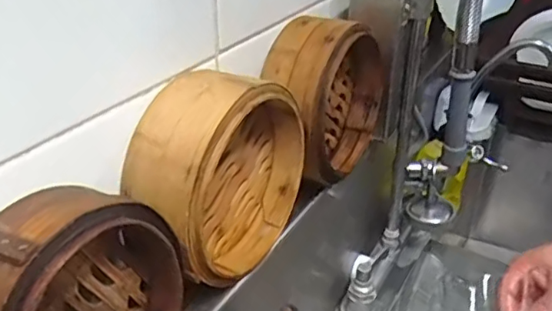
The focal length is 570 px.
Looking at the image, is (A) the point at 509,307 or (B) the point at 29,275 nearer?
(B) the point at 29,275

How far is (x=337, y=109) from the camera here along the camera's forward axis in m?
0.637

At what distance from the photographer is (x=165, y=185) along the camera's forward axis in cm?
39.4

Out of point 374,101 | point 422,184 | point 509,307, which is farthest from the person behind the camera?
point 422,184

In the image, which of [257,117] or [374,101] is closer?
[257,117]

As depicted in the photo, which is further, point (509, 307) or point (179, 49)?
point (509, 307)

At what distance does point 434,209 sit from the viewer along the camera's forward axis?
789 mm

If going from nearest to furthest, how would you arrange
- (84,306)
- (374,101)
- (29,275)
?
1. (29,275)
2. (84,306)
3. (374,101)

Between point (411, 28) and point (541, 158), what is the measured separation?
27.07 inches

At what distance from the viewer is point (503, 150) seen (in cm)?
121.4

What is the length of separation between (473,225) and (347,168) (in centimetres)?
89.7

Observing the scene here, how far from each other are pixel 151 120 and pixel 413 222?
478 millimetres

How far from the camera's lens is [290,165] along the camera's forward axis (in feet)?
1.717

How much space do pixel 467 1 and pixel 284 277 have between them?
1.292 ft

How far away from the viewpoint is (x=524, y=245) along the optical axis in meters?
1.367

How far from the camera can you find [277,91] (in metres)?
0.454

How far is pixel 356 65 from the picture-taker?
24.92 inches

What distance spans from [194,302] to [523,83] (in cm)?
92.7

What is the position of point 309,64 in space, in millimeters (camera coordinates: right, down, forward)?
(31, -84, 531)

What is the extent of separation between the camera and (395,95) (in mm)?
671

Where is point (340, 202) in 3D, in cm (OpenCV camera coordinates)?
(9.3, 6.6, 81.8)

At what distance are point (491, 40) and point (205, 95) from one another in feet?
3.246

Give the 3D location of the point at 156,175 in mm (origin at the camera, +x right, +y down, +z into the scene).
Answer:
(-83, 14, 398)
